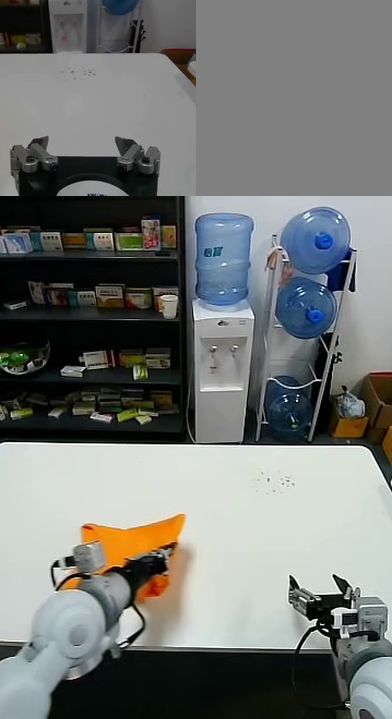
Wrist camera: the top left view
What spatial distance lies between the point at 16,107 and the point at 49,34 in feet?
4.83

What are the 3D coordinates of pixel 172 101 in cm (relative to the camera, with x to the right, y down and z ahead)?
(17.7, 1.0, 45.1)

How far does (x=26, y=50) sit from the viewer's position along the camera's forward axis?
1.55m

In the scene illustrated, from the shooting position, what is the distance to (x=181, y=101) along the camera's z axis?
1.492ft

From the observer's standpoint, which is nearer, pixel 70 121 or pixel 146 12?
pixel 70 121

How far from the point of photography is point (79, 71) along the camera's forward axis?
1.824 ft

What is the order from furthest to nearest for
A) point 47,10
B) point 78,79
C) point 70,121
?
1. point 47,10
2. point 78,79
3. point 70,121

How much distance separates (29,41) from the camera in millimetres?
1657

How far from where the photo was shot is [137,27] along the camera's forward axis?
151.9 cm

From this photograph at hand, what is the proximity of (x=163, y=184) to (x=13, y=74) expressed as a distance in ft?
1.57

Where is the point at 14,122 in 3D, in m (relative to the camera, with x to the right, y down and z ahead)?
(-0.178, 0.052, 0.356)

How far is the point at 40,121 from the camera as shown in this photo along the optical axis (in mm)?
365

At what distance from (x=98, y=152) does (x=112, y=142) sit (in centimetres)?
3.6

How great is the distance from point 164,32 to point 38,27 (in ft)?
4.13

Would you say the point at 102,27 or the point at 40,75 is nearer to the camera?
the point at 40,75

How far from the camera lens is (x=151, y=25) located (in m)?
1.83

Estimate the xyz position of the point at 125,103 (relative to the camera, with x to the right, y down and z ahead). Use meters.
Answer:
(0.065, 0.015, 0.435)

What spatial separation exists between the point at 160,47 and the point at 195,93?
5.311 feet

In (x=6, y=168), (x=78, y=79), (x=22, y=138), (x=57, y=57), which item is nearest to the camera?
(x=6, y=168)

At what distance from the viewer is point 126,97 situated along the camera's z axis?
45.8cm

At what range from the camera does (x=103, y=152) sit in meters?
0.31

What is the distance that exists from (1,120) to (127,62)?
445 millimetres

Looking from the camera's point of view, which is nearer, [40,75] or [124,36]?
[40,75]
